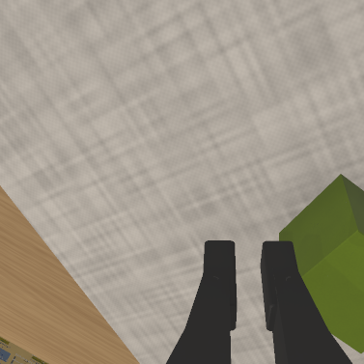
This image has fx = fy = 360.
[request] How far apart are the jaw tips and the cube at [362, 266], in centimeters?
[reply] 5.5 cm
